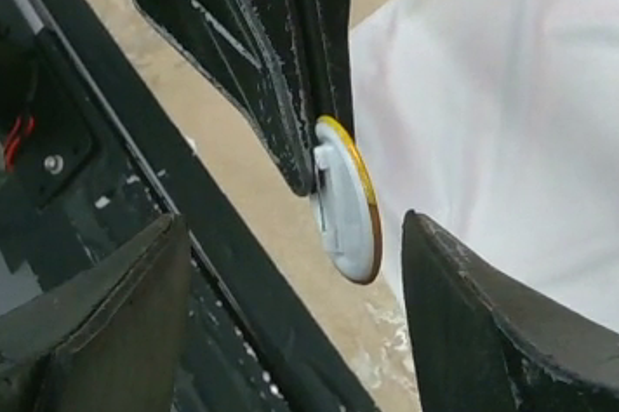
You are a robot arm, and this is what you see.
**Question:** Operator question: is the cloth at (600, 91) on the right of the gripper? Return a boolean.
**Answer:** True

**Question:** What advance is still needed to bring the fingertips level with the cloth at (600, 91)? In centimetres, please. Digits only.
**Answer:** 14.9

